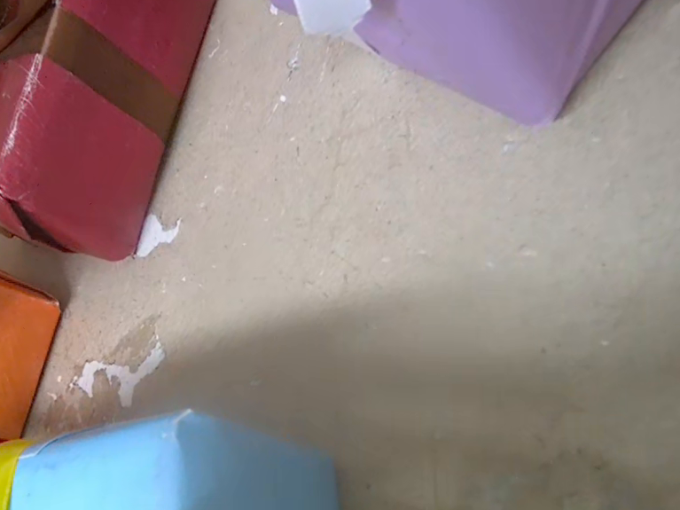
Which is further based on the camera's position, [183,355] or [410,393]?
[183,355]

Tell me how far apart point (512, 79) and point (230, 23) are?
167 millimetres

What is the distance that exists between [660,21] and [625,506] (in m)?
0.12

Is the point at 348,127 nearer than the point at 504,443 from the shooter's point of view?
No

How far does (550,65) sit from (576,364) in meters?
0.07

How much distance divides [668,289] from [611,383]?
2.4cm

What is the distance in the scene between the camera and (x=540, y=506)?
16.1cm

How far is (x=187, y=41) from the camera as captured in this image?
291mm

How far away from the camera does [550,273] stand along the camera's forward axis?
0.589 ft

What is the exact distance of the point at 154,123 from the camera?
0.28 meters

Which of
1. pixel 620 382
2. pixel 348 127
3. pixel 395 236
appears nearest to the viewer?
pixel 620 382

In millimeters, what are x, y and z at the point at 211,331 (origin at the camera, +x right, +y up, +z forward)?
(-53, -29, 238)

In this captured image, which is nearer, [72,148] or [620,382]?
[620,382]

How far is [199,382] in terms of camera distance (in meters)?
0.23

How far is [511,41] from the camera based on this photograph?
0.16m

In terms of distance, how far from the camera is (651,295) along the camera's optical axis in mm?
166

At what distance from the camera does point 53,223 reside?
0.804 feet

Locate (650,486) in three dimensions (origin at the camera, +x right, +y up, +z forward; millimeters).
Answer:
(67, -50, 152)

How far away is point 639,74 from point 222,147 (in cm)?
15.4

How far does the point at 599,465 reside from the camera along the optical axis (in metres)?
0.16

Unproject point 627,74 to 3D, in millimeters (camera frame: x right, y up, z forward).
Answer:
(71, 43, 187)

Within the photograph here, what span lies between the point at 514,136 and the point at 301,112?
86 mm

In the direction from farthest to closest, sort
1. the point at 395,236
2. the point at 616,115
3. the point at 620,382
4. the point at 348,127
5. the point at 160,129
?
the point at 160,129
the point at 348,127
the point at 395,236
the point at 616,115
the point at 620,382
